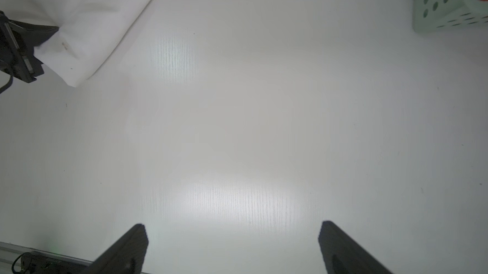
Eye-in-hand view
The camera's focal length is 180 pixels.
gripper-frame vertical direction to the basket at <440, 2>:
up
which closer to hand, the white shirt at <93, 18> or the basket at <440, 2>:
the basket
